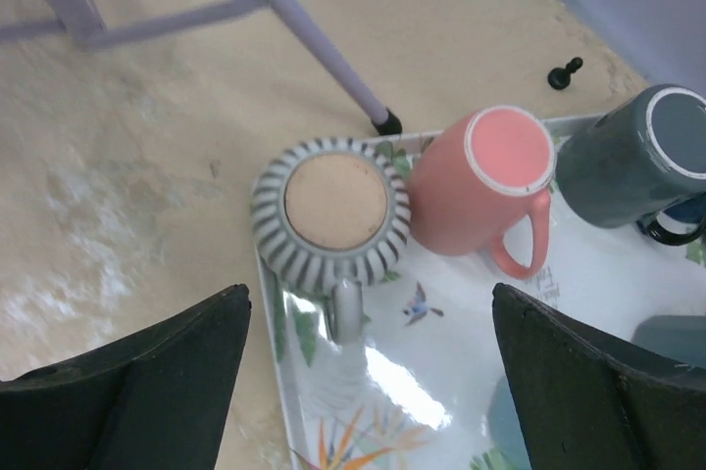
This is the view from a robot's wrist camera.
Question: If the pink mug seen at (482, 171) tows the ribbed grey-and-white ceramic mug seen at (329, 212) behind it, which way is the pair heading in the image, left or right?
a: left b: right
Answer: b

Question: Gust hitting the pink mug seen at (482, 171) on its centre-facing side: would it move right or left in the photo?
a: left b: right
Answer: b

